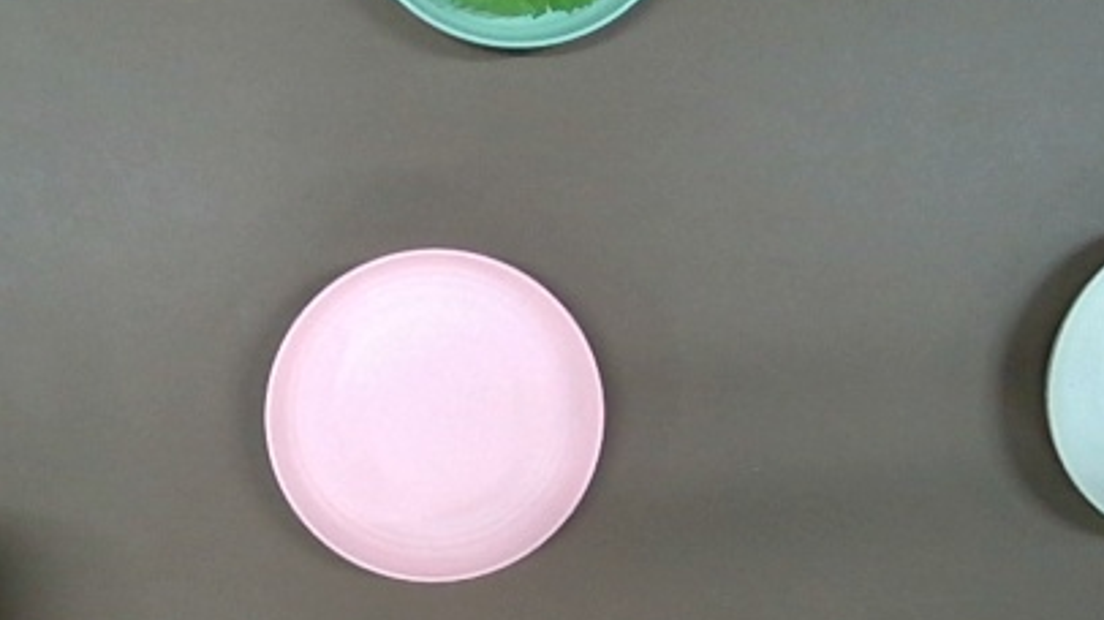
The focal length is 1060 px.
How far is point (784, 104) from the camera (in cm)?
61.7
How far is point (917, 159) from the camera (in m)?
0.622
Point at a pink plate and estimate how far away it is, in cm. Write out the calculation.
Location: (436, 414)
Edge pixels: (265, 416), (605, 416)
Size in pixels = 605 - 265 = 340 px
Actual size ≈ 20.0 cm
Distance from the camera = focal length × actual size / size in pixels = 1060 × 20.0 / 340 = 62.4 cm
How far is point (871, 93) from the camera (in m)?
0.616
